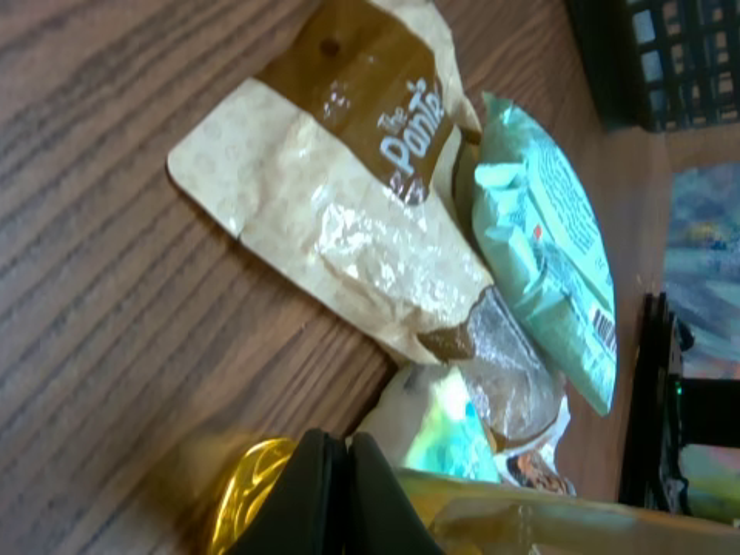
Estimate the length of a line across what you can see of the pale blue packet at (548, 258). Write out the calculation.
Physical span ≈ 12.7 cm
Edge pixels: (487, 118), (611, 399)
Span in pixels = sqrt((611 - 487)^2 + (399 - 118)^2) = 307 px
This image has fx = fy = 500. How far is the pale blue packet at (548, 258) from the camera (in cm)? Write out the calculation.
Depth = focal length * physical span / span in pixels = 500 * 12.7 / 307 = 20.7 cm
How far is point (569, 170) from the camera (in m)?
0.214
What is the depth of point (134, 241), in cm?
12.2
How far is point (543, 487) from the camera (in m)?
0.222
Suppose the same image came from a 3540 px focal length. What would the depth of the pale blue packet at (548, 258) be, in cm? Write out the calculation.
Depth = focal length * physical span / span in pixels = 3540 * 12.7 / 307 = 146.4 cm
